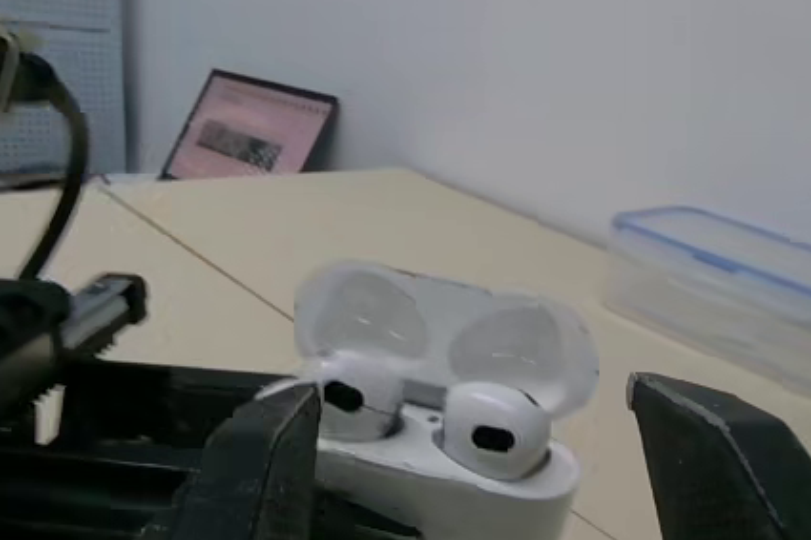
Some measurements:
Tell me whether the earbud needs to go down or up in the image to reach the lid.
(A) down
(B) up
(B) up
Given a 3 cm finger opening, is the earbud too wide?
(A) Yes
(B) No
(B) No
